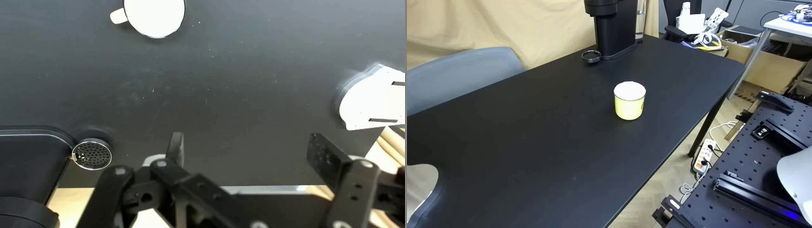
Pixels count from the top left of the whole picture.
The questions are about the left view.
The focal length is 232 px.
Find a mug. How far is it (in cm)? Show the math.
Position in the image: (155, 16)
Edge pixels: (110, 19), (183, 19)
Span in pixels = 183 - 110 = 73 px
Actual span ~ 12.0 cm
Distance = focal length * actual span / span in pixels = 232 * 12.0 / 73 = 38.1 cm
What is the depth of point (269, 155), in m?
0.698
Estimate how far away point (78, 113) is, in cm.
53.6
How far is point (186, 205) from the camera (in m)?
0.093
